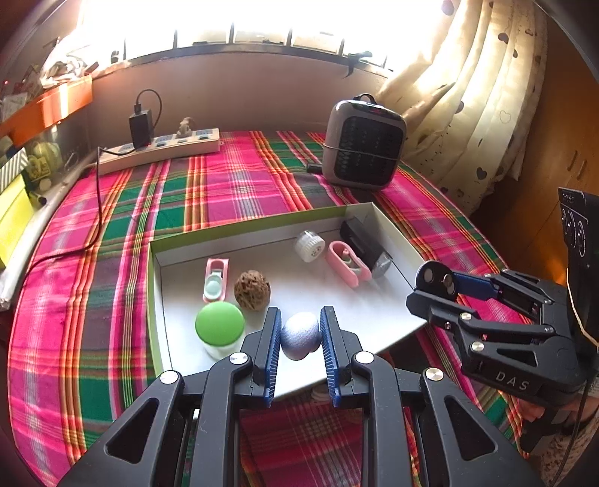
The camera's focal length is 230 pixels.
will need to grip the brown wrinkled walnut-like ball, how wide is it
2.8 cm
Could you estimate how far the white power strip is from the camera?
35.0 cm
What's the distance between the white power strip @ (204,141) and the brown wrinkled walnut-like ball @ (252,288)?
32.0 cm
